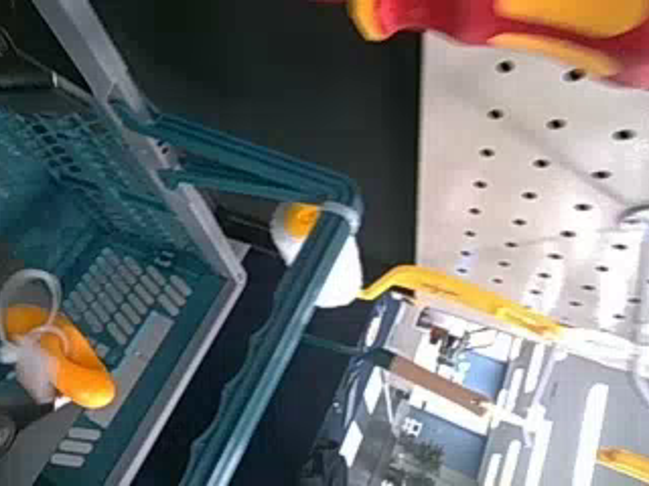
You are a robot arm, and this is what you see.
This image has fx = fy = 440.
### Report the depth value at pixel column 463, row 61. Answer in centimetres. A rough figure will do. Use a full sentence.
Pixel column 463, row 61 is at a depth of 22 cm.

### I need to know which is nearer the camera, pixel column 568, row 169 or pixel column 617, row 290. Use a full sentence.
From the camera's viewpoint, the closer of pixel column 568, row 169 and pixel column 617, row 290 is pixel column 568, row 169.

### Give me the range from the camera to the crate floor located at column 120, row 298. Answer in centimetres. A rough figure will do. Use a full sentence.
Seen from the camera, the crate floor located at column 120, row 298 lies at a depth of 34 cm.

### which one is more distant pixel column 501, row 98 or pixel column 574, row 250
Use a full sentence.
Between pixel column 501, row 98 and pixel column 574, row 250, the one lying at greater depth is pixel column 574, row 250.

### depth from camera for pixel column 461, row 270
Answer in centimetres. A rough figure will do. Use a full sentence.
Pixel column 461, row 270 appears at a camera distance of 38 cm.

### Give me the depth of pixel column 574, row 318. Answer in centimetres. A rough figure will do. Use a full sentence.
The depth at pixel column 574, row 318 is 37 cm.

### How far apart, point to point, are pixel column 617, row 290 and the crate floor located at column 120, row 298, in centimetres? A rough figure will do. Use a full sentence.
The segment joining pixel column 617, row 290 and the crate floor located at column 120, row 298 has a length of 37 cm.

